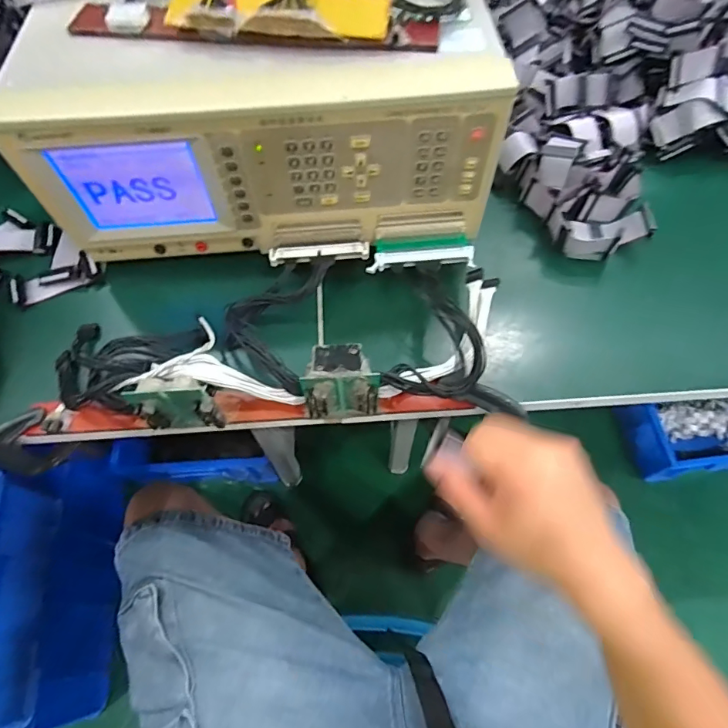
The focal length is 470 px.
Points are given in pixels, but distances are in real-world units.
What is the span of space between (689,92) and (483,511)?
1.887ft

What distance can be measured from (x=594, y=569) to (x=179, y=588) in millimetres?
445

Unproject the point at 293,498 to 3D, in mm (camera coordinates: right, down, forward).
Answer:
(-167, 318, 1105)

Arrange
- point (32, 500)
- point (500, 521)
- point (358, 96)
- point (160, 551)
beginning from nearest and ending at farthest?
1. point (500, 521)
2. point (358, 96)
3. point (160, 551)
4. point (32, 500)

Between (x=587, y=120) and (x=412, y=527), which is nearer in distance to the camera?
(x=587, y=120)

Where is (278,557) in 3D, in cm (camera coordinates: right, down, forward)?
(-11.4, 25.6, 61.8)

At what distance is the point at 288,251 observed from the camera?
1.547ft

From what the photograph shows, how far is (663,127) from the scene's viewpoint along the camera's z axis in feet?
1.880

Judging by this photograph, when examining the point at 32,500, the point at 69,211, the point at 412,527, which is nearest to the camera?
the point at 69,211

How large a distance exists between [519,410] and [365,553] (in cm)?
76.1

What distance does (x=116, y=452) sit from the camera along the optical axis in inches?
39.63

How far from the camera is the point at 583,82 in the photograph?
22.36 inches

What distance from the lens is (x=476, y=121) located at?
39.1 centimetres

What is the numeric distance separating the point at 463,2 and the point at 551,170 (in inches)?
8.01

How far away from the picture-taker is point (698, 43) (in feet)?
1.778

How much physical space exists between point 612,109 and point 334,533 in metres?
0.943

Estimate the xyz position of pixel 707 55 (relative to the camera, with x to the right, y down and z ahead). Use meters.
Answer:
(0.400, -0.359, 0.543)

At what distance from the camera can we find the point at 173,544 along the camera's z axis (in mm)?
552

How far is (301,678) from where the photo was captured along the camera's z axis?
0.469m

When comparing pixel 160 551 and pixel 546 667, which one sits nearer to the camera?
pixel 546 667

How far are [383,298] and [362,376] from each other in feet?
0.520

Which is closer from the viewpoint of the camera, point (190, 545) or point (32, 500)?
point (190, 545)

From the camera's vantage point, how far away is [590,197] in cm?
52.0
